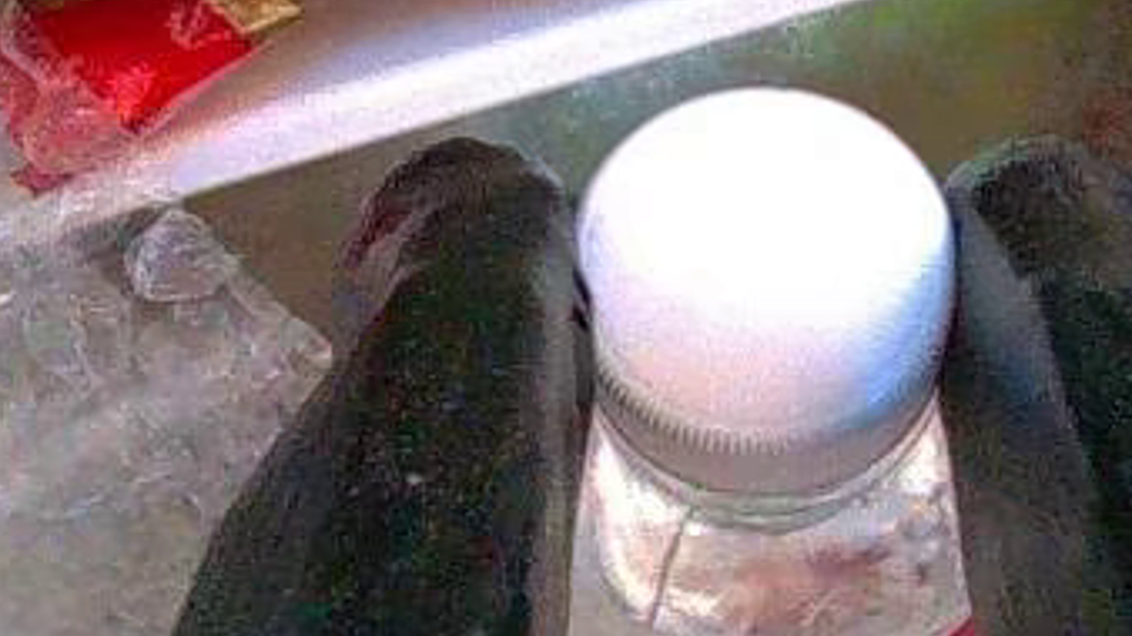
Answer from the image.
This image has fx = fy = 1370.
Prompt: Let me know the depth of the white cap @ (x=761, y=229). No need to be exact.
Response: Depth: 9 centimeters.

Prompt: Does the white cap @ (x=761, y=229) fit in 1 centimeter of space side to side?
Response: No

